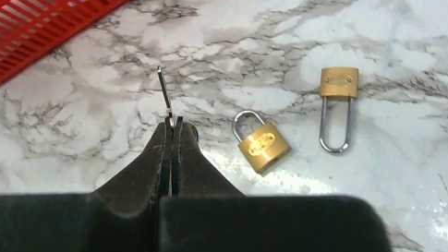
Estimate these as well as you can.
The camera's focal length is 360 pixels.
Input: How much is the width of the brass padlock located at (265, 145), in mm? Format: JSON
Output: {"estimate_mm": 36}
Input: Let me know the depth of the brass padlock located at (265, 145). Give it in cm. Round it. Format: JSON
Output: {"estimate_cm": 31}
